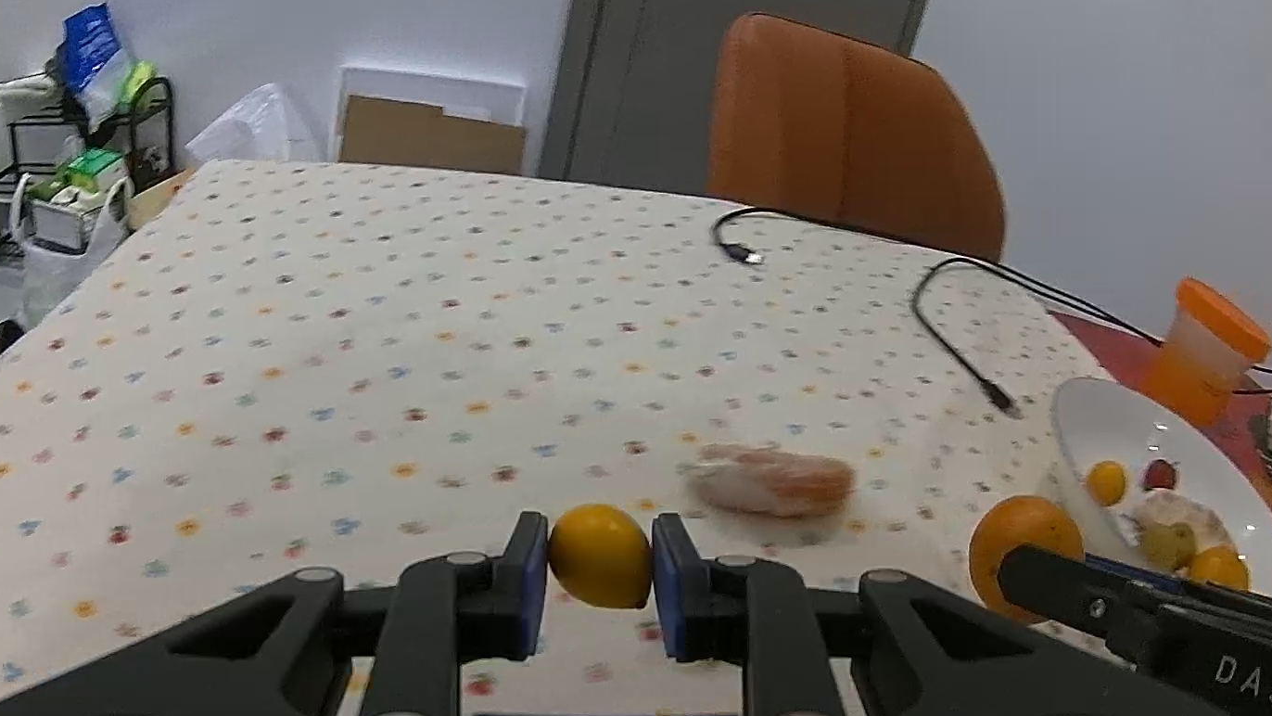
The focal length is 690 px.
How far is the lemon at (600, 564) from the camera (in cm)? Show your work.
Physical size: about 2.2 cm
Opposite edges: (600, 505), (600, 607)
Size in the image = 607 - 505 = 102 px
Distance = focal length * physical size / size in the image = 690 * 2.2 / 102 = 14.9 cm
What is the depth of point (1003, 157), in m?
1.260
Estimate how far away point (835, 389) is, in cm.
35.1
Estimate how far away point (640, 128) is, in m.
1.677
